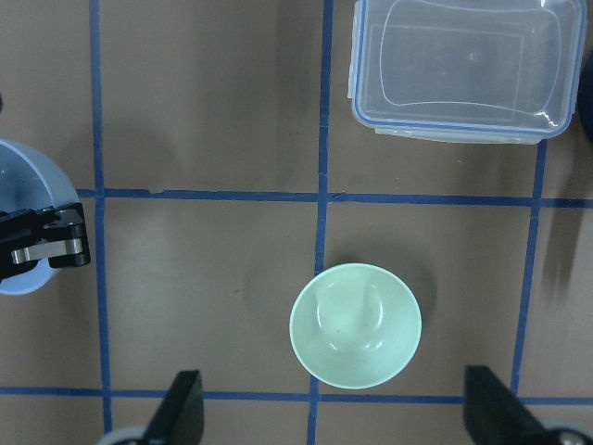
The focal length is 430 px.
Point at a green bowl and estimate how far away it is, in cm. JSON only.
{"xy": [355, 328], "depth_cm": 49.5}
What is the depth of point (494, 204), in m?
0.479
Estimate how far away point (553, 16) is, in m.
0.378
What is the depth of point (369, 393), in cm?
51.4
